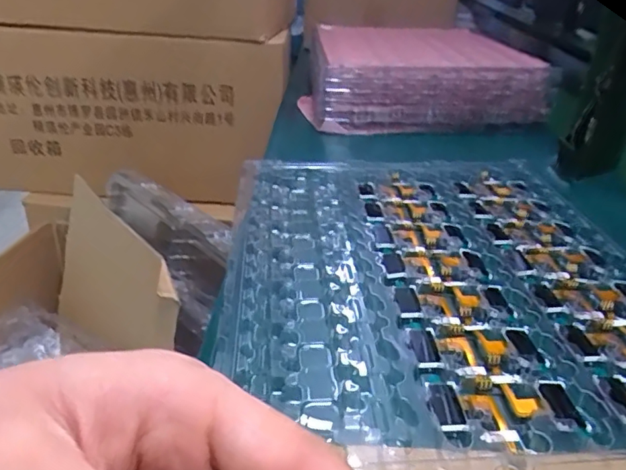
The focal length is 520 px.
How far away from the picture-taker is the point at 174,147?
32.41 inches

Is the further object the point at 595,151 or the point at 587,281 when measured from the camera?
the point at 595,151

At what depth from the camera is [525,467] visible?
0.240 m

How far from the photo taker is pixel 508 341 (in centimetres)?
31.9

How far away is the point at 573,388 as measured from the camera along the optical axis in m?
0.282

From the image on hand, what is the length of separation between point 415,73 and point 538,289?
0.418 meters

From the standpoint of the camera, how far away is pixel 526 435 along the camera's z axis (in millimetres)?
259

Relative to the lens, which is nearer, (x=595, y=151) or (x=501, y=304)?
(x=501, y=304)

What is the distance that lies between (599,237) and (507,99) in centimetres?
30.9

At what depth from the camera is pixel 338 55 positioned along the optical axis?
81.4 cm

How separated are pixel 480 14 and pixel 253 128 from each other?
3.548ft

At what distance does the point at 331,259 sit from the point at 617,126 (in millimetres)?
328

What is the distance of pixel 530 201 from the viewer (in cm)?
50.1

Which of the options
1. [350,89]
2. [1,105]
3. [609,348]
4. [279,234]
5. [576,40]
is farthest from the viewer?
[576,40]

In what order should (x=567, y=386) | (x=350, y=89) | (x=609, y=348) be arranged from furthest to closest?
1. (x=350, y=89)
2. (x=609, y=348)
3. (x=567, y=386)

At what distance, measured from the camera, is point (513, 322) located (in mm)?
336

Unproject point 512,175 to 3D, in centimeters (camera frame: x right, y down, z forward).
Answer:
(21.0, -6.2, 55.3)

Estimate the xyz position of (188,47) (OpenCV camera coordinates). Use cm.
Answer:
(-20.2, -30.5, 85.5)

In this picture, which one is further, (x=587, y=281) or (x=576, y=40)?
(x=576, y=40)

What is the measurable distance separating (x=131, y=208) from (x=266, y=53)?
0.307 m

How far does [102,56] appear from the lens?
0.881 meters

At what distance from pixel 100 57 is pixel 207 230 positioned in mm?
449

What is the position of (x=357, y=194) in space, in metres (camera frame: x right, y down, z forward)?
(0.042, -0.039, 0.506)
